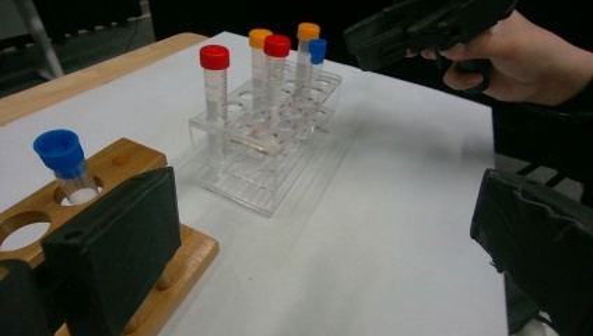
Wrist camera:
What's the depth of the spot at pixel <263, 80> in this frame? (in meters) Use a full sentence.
The camera is separated from the spot at pixel <263, 80> by 0.289 m.

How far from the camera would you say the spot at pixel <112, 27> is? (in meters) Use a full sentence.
The distance from the camera to the spot at pixel <112, 27> is 2.195 m.

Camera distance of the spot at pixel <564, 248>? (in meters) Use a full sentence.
Looking through the camera, the spot at pixel <564, 248> is about 0.061 m away.

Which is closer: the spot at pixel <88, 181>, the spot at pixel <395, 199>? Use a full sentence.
Weighing the spot at pixel <88, 181> against the spot at pixel <395, 199> for camera distance, the nearer is the spot at pixel <88, 181>.

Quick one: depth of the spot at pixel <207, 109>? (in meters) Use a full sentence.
The spot at pixel <207, 109> is at a depth of 0.240 m.

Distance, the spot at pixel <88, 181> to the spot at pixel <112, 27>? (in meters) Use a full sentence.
The distance of the spot at pixel <88, 181> from the spot at pixel <112, 27> is about 2.603 m.

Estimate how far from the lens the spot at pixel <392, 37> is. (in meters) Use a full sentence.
The image puts the spot at pixel <392, 37> at a depth of 0.247 m.

